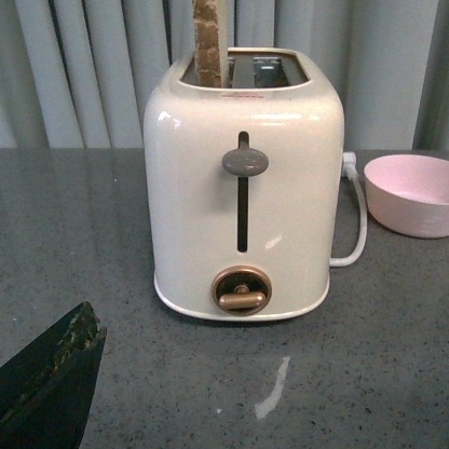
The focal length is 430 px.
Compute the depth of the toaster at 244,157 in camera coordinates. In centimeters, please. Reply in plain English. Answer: The distance from the camera to the toaster at 244,157 is 21.8 centimeters.
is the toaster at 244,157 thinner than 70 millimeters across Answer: no
